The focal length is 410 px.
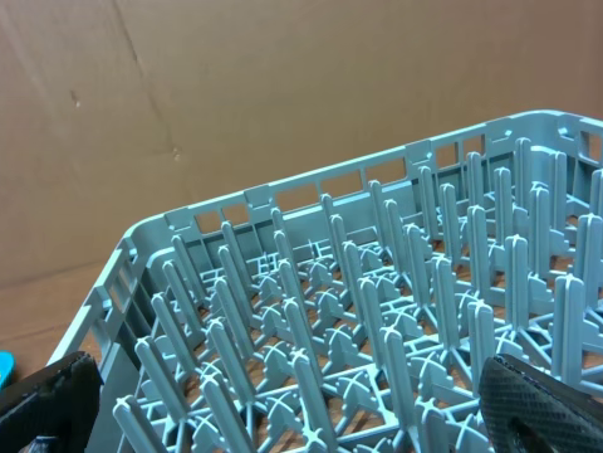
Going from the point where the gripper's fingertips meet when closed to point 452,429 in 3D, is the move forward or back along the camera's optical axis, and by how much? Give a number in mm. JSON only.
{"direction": "forward", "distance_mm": 137}

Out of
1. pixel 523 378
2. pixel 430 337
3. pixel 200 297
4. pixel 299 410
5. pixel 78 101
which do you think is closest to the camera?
pixel 523 378

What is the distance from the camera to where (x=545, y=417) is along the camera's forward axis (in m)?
0.074

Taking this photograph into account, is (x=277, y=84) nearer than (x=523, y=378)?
No

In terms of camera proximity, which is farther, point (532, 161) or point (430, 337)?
point (532, 161)

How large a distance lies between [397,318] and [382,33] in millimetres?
380

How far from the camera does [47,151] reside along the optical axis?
1.855 feet

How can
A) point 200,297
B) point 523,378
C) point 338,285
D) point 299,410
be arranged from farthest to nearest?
point 200,297 > point 338,285 > point 299,410 > point 523,378

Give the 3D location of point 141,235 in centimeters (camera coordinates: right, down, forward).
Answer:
(-17.7, 1.0, 44.4)

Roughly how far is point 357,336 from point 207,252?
20.9cm

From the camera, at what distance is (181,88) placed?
54.2cm

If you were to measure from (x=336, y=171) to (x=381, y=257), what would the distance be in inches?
4.16

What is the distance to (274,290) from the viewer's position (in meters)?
0.418

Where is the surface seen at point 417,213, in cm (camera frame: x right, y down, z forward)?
(13.2, -1.5, 46.8)

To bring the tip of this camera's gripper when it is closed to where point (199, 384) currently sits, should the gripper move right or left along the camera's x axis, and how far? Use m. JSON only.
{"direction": "left", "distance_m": 0.082}

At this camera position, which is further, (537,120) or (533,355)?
(537,120)

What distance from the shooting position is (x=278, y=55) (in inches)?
20.98

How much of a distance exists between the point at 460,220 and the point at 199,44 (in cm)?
38.9

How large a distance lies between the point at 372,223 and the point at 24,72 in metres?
0.489

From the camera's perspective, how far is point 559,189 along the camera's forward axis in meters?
0.431

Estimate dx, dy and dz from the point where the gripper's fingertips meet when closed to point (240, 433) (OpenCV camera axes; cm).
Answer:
(-3.2, 8.4, 13.7)

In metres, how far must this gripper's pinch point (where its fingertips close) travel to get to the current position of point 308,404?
0.153

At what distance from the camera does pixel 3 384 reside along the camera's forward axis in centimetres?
40.6

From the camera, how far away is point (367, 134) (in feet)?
1.920

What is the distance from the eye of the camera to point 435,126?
23.12 inches

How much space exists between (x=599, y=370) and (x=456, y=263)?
0.164m

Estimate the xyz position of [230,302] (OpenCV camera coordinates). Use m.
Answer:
(-0.057, 0.061, 0.326)
